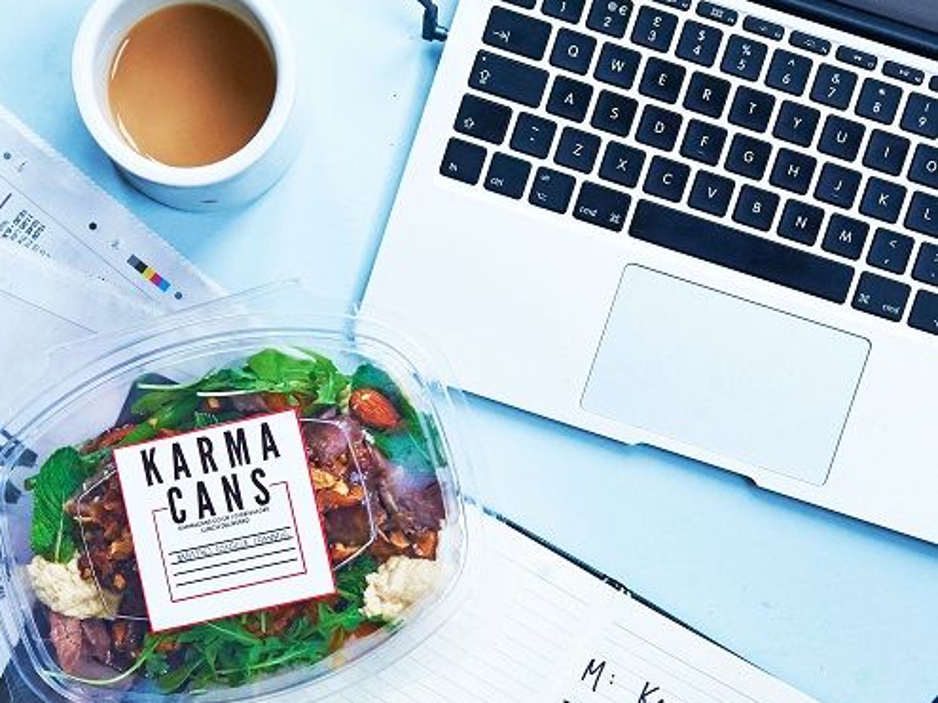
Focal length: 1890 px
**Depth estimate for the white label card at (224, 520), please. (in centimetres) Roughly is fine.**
73

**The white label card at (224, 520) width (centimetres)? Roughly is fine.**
7

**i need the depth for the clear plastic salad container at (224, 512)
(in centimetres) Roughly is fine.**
73

